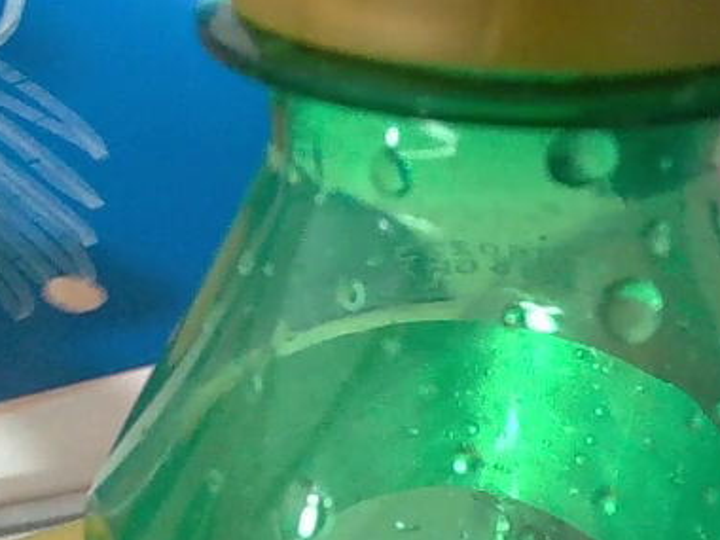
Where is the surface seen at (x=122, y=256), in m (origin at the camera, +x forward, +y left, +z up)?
(0.457, 0.139, 0.008)

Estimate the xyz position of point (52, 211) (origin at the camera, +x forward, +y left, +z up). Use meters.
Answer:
(0.429, 0.169, 0.033)

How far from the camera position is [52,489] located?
712 millimetres

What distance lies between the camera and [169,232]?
1.439 feet

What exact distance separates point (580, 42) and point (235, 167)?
0.36 m

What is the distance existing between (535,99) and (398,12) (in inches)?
0.43

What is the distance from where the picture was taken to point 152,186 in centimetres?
41.1

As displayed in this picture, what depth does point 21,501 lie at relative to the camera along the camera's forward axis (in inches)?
28.40

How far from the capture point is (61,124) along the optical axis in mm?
380

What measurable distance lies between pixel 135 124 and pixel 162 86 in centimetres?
2.9

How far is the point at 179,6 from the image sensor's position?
32.6 centimetres

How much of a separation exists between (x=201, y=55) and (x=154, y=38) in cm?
2.1

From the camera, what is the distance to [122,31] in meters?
0.34

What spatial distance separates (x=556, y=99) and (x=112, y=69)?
33.8cm

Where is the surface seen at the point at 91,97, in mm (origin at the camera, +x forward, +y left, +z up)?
(366, 126, 82)

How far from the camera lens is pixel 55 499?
2.314 feet

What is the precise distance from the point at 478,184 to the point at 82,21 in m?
0.32

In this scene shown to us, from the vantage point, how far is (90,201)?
0.42m
